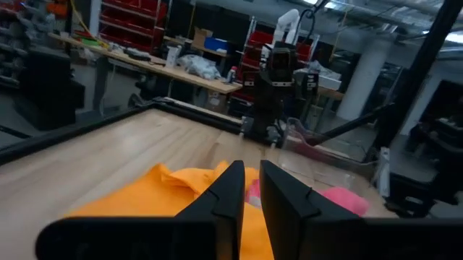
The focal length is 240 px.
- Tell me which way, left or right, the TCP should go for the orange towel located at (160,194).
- Left
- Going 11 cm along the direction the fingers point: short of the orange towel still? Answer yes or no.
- Yes
